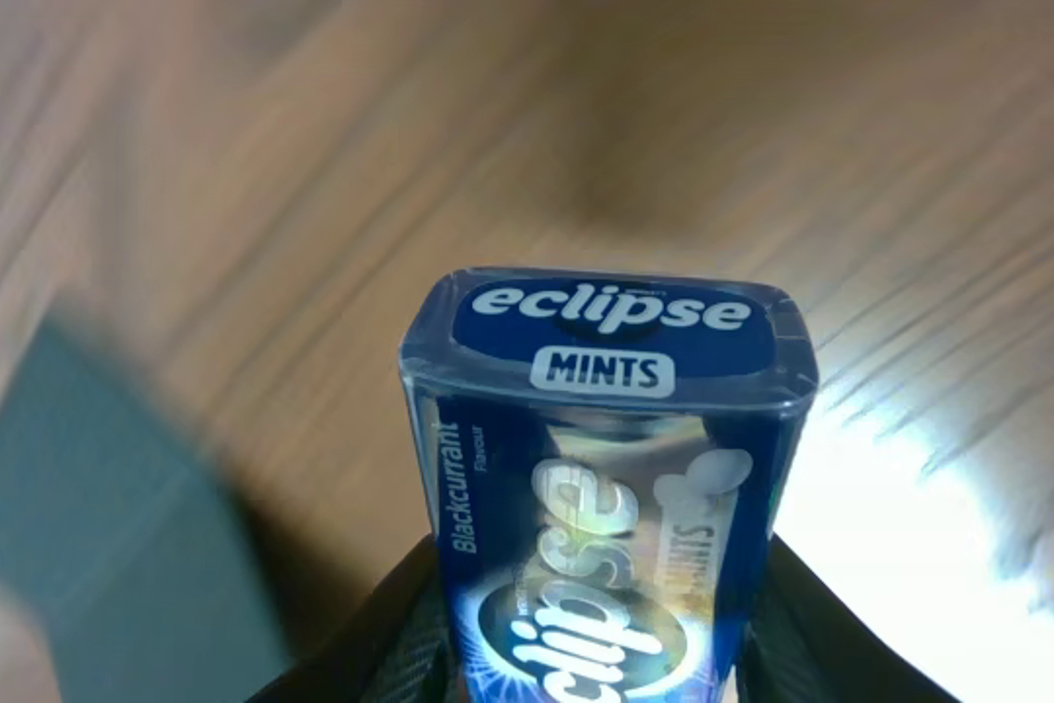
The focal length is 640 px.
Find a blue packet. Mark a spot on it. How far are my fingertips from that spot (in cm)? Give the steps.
Where the fingertips would meet: at (584, 580), depth: about 9.5 cm
Blue packet: at (611, 389), depth: about 6.0 cm
Forward = object depth - fingertip depth = 6.0 - 9.5 = -3.5 cm
Right of the fingertips: about 0.3 cm
Down from the fingertips: about -3.1 cm
Straight-line distance = sqrt(forward^2 + right^2 + down^2) = sqrt((-3.5)^2 + 0.3^2 + (-3.1)^2) = 4.7 cm
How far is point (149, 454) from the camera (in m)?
0.248
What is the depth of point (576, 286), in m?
0.072
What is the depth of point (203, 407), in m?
0.229
